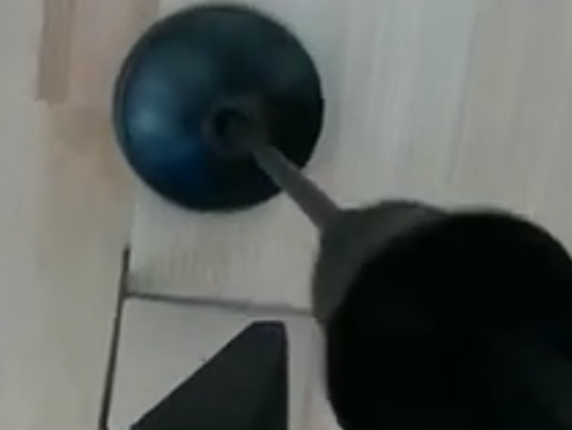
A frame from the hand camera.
Q1. Taking 14 centimetres as the threshold, is point <502, 351> beyond it from the camera? Answer in JSON.
A1. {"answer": false}

Q2. what depth is point <494, 119> at
(in cm) Answer in JSON.
A2. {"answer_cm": 33.7}

Q3. Range to point <474, 72>, in cm? Answer in JSON.
A3. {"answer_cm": 33.4}

Q4. What's the distance from my viewpoint to point <108, 58>, in cm? Answer in JSON.
A4. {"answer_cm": 35.6}

Q5. Compute the depth of point <223, 217> in camera coordinates. (in cm) Answer in JSON.
A5. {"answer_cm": 32.8}

Q6. In this picture, how far from the camera is point <485, 75>, in cm? Answer in JSON.
A6. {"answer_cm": 33.5}

Q7. How far away from the viewer does point <365, 127> sit, in cm? Answer in JSON.
A7. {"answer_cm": 33.2}

